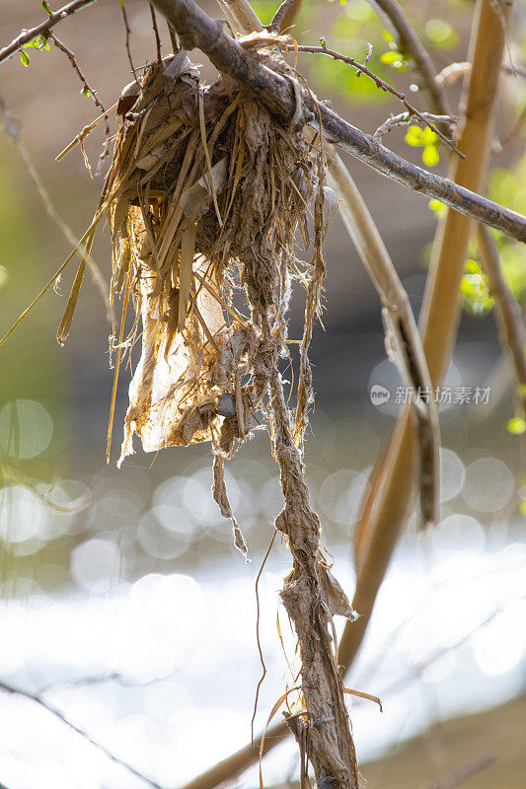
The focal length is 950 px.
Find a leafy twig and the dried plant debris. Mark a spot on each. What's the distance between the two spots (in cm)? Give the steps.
Leafy twig: pixel (383, 87), depth: about 47.5 cm
Dried plant debris: pixel (207, 251), depth: about 45.8 cm
Difference across the image: about 12.2 cm
Depth difference = 47.5 - 45.8 = 1.7 cm
Total distance = sqrt(difference across the image^2 + depth difference^2) = sqrt(12.2^2 + 1.7^2) = 12.3 cm
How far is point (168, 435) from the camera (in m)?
0.462
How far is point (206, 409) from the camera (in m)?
0.447
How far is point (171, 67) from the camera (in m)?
0.425
